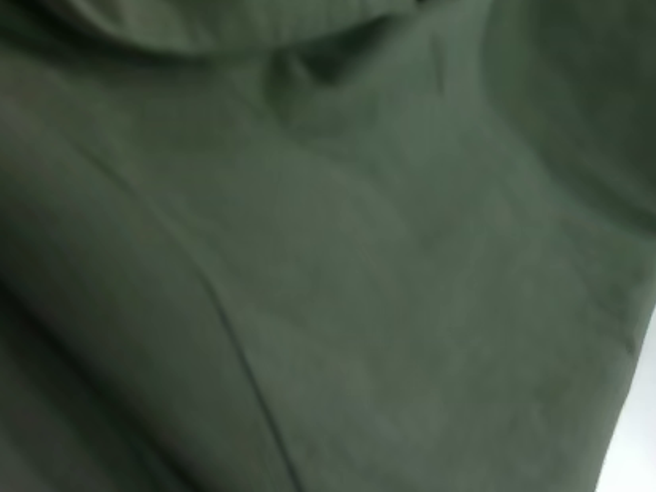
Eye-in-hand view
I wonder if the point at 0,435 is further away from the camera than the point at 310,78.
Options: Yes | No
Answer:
No
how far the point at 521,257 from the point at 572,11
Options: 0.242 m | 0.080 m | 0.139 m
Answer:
0.139 m
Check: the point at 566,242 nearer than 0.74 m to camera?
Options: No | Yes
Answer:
Yes
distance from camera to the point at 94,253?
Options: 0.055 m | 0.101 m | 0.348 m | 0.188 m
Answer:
0.188 m
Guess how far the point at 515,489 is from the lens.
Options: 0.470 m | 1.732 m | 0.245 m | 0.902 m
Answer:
0.245 m
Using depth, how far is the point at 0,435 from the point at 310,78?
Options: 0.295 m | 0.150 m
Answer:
0.150 m
